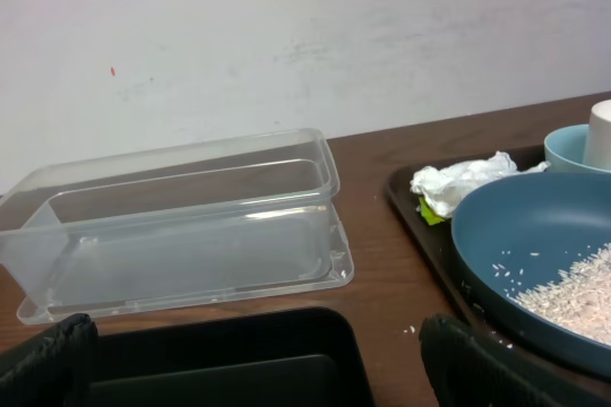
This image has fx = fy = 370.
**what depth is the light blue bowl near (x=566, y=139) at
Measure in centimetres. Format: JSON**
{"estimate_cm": 38.3}

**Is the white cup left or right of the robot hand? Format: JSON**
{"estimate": "right"}

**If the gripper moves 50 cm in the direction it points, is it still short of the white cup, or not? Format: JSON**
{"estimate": false}

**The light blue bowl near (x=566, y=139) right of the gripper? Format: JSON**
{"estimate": true}

